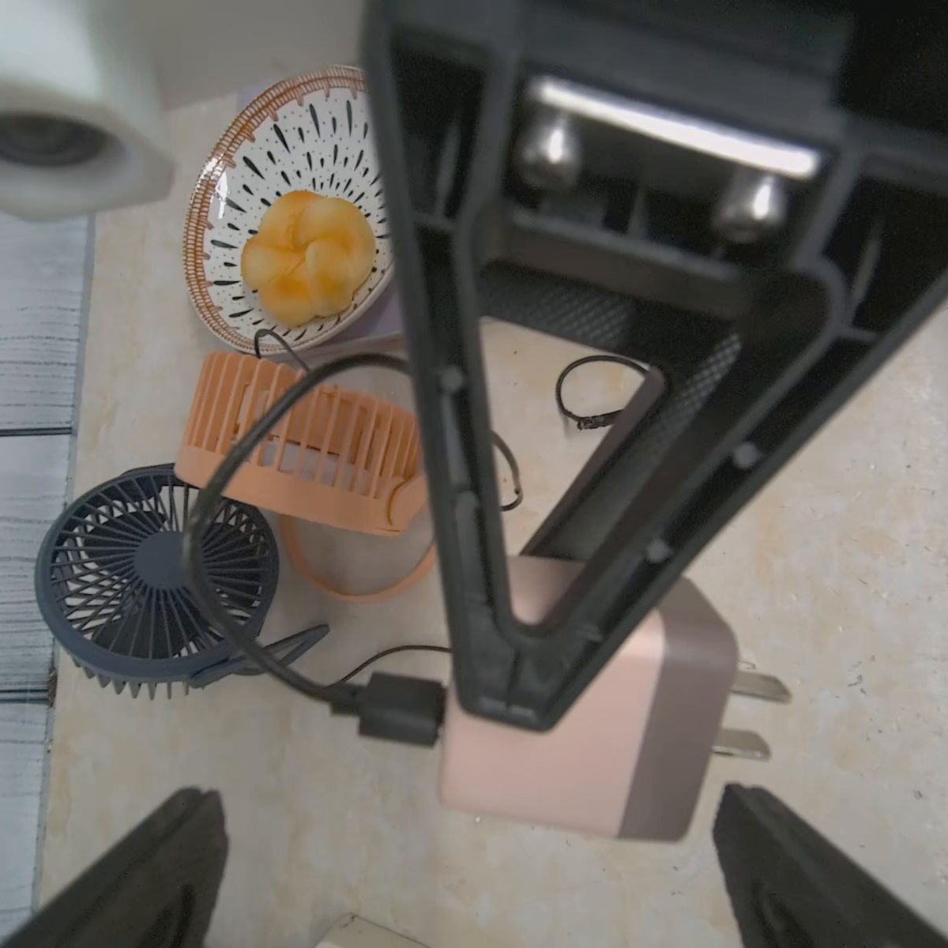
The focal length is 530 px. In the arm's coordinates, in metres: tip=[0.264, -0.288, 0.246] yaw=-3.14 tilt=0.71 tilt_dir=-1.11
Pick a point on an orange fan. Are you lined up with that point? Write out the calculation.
Orange fan: at (332, 468)
Where the gripper would land if lowered vertically: (595, 653)
Gap right in the image ~ -0.106 m
Gap up in the image ~ 0.088 m
Image right, in the arm's axes = (cos(yaw), sin(yaw)) = (cos(-3.14), sin(-3.14)) = (-1.000, -0.002)
Image up, in the arm's axes = (-sin(yaw), cos(yaw)) = (0.002, -1.000)
Move = gap right * image right + gap up * image up = -0.106 * (-1.000, -0.002) + 0.088 * (0.002, -1.000) = (0.106, -0.088) m
Target = tip + move = (0.264, -0.288) + (0.106, -0.088) = (0.370, -0.376) m
Distance to move = sqrt(0.106**2 + (-0.088)**2) = 0.138 m
Lined up (within 0.02 m)? 0.138 >= 0.02, so no
